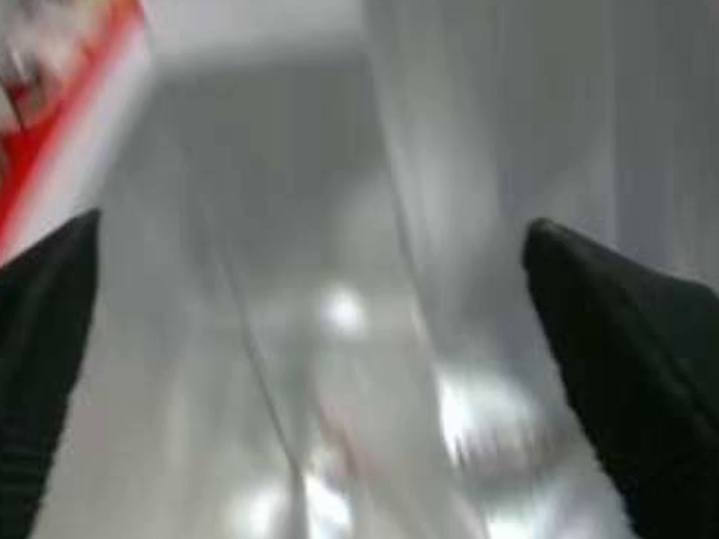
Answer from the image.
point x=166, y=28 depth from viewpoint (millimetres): 321
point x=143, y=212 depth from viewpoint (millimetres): 313
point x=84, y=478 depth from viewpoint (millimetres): 256
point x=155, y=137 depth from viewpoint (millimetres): 320
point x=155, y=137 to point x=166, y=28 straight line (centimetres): 3.9
